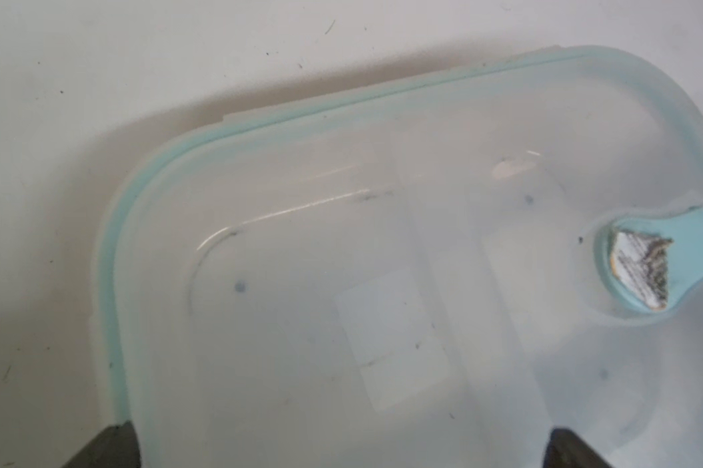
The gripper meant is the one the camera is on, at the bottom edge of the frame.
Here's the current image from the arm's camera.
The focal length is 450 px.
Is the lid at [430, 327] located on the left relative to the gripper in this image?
no
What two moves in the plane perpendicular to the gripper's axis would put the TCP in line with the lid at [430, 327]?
3.6 cm right, 3.5 cm down
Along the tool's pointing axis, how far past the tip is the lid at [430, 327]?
approx. 7.6 cm
